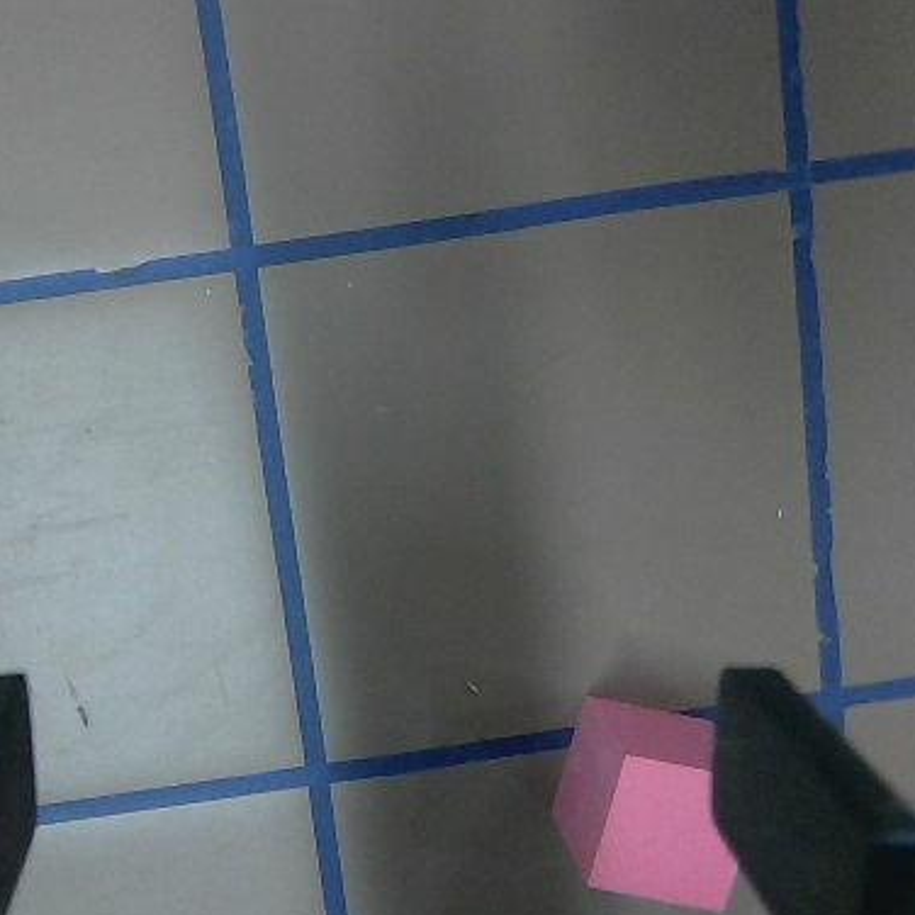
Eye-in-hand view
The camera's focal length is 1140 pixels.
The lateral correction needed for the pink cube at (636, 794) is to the right.
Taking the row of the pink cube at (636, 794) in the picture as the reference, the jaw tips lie above it.
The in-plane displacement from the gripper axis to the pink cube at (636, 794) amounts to 12 centimeters to the right and 17 centimeters down.
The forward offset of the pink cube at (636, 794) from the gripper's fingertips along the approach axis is 28 centimeters.
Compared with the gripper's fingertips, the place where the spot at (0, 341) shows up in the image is higher.
